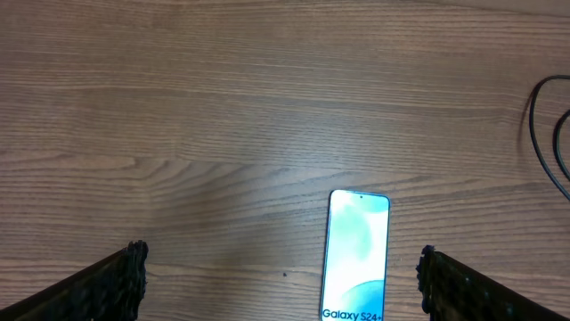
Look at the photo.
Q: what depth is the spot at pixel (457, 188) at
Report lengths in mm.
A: ~379 mm.
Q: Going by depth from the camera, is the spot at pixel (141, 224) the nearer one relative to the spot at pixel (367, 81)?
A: Yes.
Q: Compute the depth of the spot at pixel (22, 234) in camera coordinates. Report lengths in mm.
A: ~324 mm.
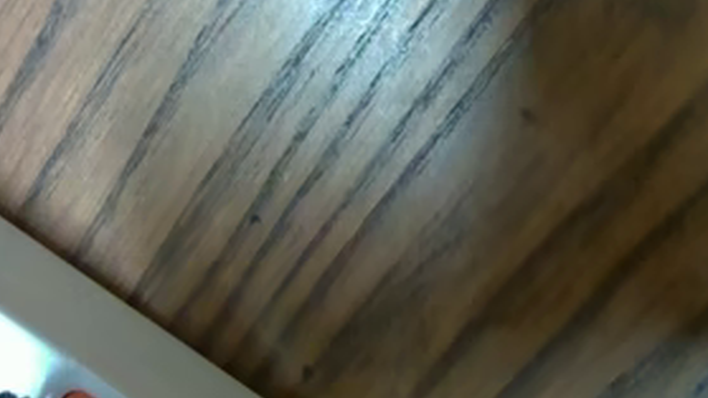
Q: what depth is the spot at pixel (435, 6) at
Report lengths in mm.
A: ~105 mm.
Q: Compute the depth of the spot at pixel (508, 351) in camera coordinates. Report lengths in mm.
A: ~116 mm.
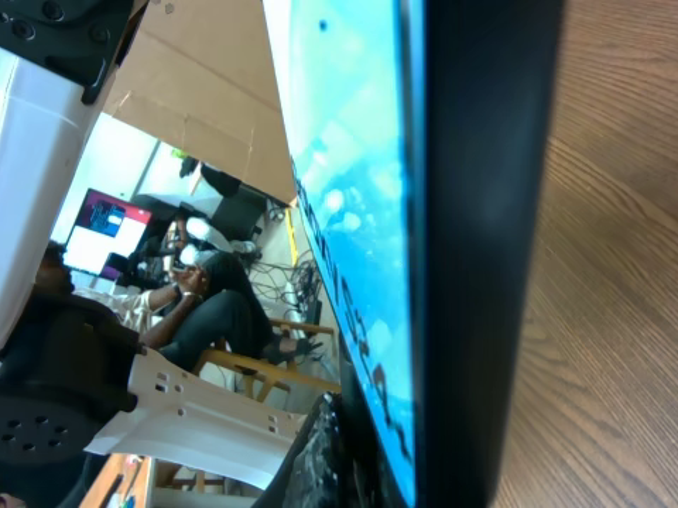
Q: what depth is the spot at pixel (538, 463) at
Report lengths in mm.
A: ~409 mm.
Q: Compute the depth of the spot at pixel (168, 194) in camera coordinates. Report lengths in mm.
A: ~3664 mm.
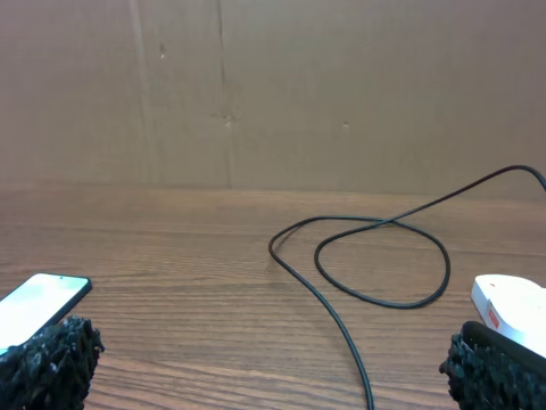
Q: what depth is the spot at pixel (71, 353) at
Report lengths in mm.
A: ~84 mm.
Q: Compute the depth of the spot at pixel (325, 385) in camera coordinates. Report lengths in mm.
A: ~289 mm.
